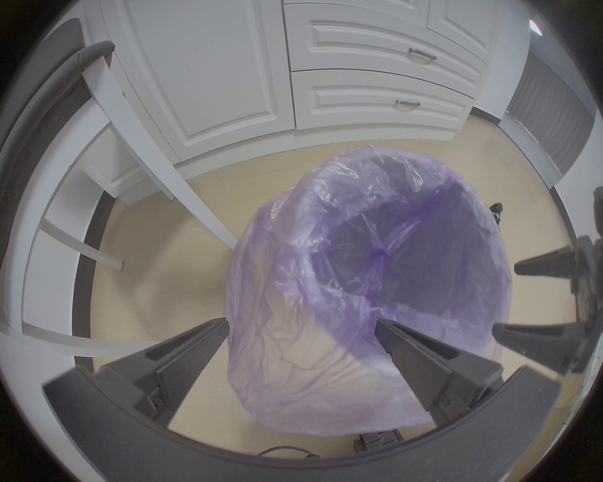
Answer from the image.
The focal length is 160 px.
### Can you tell how far pixel 286,148 is from the camera (mm)? Just the number.
528

### So how far away from us is pixel 229,203 in this picture (mm)? Just the number.
458

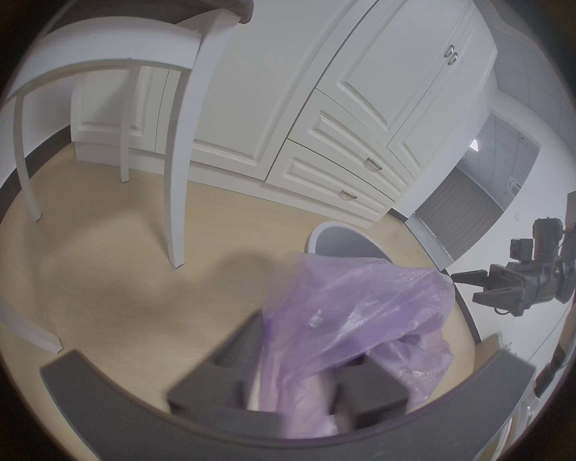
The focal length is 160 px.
### Can you tell how far pixel 271,237 is from the camera (mm)? Just the number.
509

### So how far away from us is pixel 234,149 in this picture (mm)? Just the number.
452

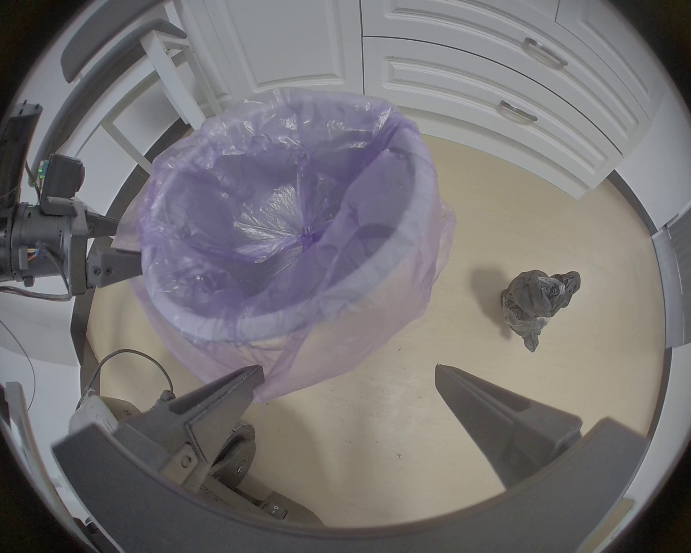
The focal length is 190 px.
### Can you tell how far pixel 275,432 is from the camera (mm)? Just the number.
254

### So how far away from us is pixel 410,365 in this picture (mm)? Just the number.
277

